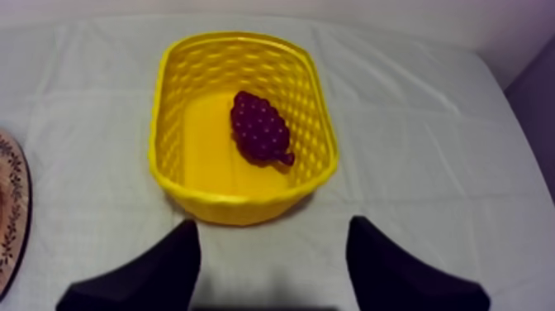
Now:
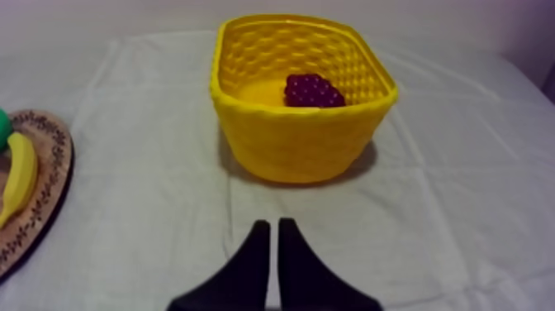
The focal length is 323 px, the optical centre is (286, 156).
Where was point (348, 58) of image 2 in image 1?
[299, 84]
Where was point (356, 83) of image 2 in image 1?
[303, 118]
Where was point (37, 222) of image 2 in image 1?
[9, 258]
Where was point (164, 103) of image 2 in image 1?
[112, 118]
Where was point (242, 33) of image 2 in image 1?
[188, 53]
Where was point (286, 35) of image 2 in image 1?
[236, 52]
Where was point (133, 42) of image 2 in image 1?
[83, 27]
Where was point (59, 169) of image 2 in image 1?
[19, 201]
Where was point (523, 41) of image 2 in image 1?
[501, 41]
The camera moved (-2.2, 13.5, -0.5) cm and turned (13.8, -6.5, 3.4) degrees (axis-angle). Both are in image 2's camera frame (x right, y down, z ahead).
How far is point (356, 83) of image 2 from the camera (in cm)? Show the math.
Same point in image 1: (303, 118)
Lens distortion: small
With the camera's turn undone = (303, 118) rotated by (-13.8, 6.5, -3.4) degrees = (340, 194)
Shift in y = 194 - 83 = 111 px
Pixels from centre = 194 - 156 = 38 px
Depth = (focal length * move down - pixels from centre * move ahead) / shift = (323 * 13.5 - 38 * (-0.5)) / 111 = (4360.5 - (-19)) / 111 = 4379.5 / 111 = 39.5 cm
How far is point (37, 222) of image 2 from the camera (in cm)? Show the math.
Same point in image 1: (9, 258)
Lens distortion: too large to triangulate
Estimated depth ~ 26.5 cm
